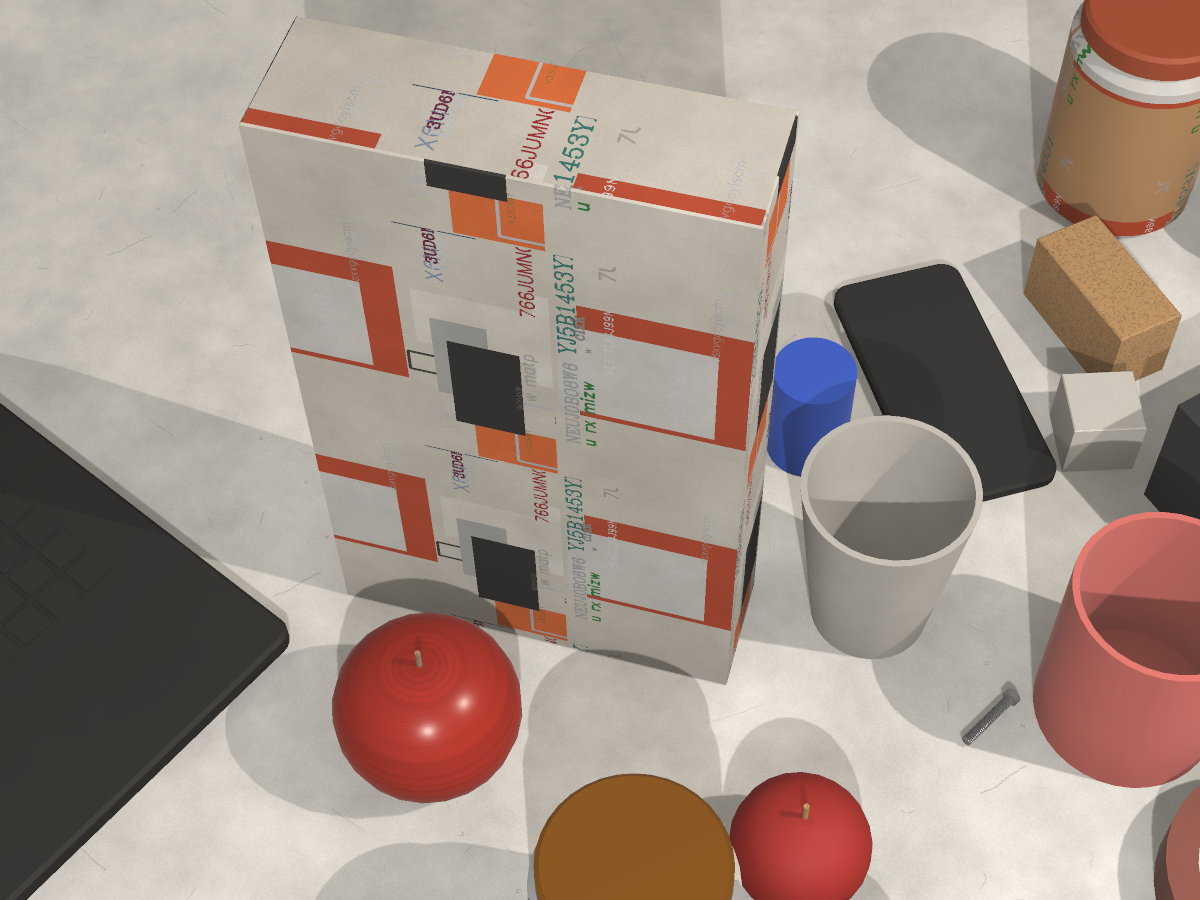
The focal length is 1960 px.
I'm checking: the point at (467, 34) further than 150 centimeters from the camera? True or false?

false

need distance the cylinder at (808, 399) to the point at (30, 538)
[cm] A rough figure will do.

38 centimeters

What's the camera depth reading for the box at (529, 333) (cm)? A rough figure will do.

74 centimeters

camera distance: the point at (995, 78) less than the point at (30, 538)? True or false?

false

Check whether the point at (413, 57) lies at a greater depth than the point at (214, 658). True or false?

false

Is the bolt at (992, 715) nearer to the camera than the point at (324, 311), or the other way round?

the point at (324, 311)

